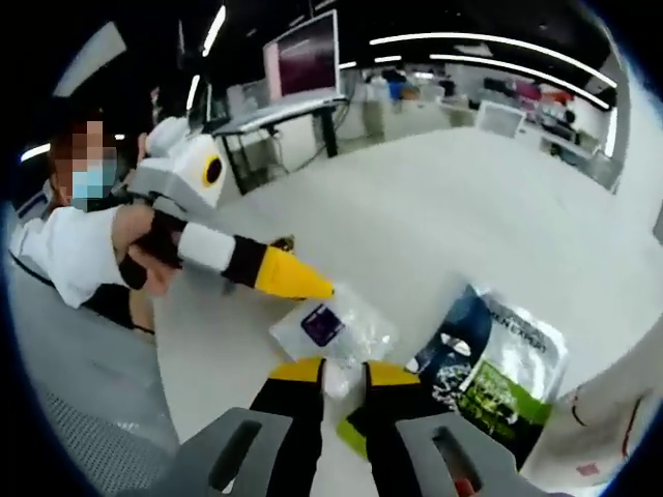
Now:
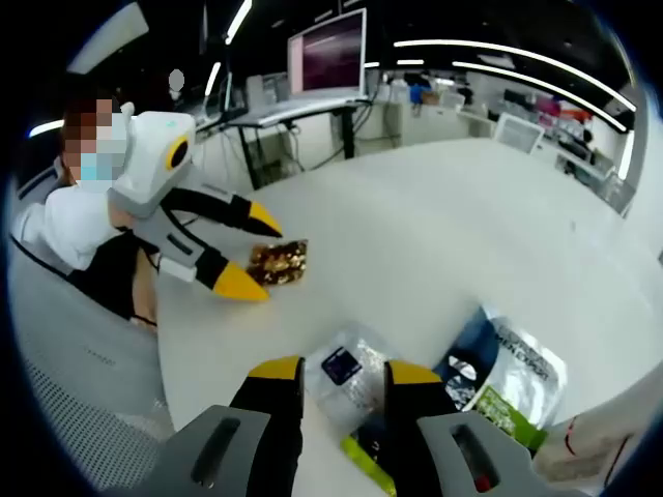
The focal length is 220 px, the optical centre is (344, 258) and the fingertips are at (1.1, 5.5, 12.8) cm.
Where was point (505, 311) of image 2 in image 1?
[495, 285]
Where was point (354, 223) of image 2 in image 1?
[341, 216]
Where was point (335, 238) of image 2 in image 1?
[322, 232]
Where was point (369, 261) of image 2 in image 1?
[357, 249]
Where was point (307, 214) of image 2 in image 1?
[294, 212]
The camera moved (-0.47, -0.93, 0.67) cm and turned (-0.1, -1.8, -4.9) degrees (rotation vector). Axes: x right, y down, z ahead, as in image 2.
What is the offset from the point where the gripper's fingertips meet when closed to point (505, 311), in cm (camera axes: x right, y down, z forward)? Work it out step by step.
In image 1: (495, 285)
Lens distortion: too large to triangulate
Depth by eye ≈ 15.2 cm
Right of the camera ≈ 14.0 cm
Down from the camera ≈ 4.6 cm
Offset = (right, down, depth) - fingertips = (14.0, 4.6, 15.2) - (1.1, 5.5, 12.8) = (12.9, -0.9, 2.4) cm
If I closed now, would that point be between the fingertips? no
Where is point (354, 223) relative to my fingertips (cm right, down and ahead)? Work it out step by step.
In image 1: (341, 216)
Lens distortion: small
With the camera's turn undone = (341, 216) rotated by (0.1, 1.8, 4.9) degrees = (352, 216)
Shift in y = 216 - 223 = -7 px, too small to triangulate
Depth by eye ≈ 25.7 cm
Right of the camera = (x - centre x) × depth / focal length = (354 - 344) × 25.7 / 220 = 1.2 cm
Down from the camera = (y - centre y) × depth / focal length = (223 - 258) × 25.7 / 220 = -4.1 cm
Offset = (right, down, depth) - fingertips = (1.2, -4.1, 25.7) - (1.1, 5.5, 12.8) = (0.1, -9.6, 12.9) cm
If I closed now, would that point be between the fingertips? no
